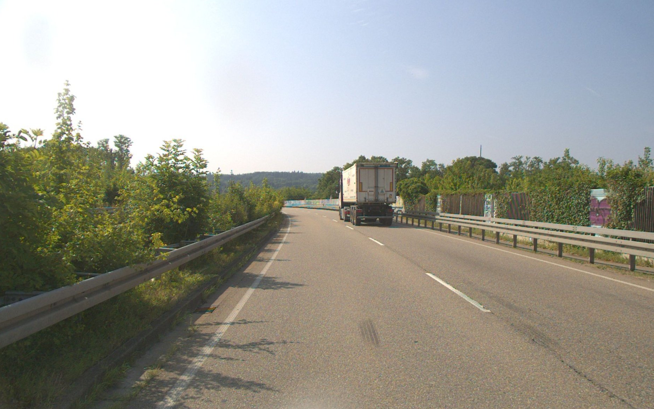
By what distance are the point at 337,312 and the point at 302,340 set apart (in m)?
1.65

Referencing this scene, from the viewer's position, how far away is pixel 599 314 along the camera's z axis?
7.87m

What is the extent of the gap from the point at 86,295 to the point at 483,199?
101 ft

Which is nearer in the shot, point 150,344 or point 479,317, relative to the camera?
point 150,344

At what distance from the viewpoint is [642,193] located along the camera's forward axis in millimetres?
17911

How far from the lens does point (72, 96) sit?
6.50 meters

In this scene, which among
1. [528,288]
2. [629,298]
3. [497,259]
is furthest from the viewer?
[497,259]

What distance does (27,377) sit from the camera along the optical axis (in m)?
4.59

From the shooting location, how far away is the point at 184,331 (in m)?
6.90

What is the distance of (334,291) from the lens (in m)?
9.91

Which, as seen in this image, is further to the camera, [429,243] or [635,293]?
[429,243]

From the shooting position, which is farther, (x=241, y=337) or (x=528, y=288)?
(x=528, y=288)

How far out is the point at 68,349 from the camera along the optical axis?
17.6 feet

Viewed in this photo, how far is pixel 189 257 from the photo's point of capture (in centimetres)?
1037

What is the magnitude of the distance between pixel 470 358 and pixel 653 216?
14.4 m

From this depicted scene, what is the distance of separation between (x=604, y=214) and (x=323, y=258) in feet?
37.1

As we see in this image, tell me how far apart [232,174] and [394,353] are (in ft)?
57.6

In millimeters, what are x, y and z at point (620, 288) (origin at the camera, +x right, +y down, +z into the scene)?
(5270, 1433, 10145)

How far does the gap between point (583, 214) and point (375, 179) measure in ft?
48.6

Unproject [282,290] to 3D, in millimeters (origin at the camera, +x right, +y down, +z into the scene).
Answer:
(-795, 1447, 10013)

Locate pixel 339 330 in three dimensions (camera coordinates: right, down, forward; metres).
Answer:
(0.15, 1.46, 6.89)

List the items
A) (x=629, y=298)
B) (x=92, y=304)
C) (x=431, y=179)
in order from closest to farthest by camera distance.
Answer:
1. (x=92, y=304)
2. (x=629, y=298)
3. (x=431, y=179)

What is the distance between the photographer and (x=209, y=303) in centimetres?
881
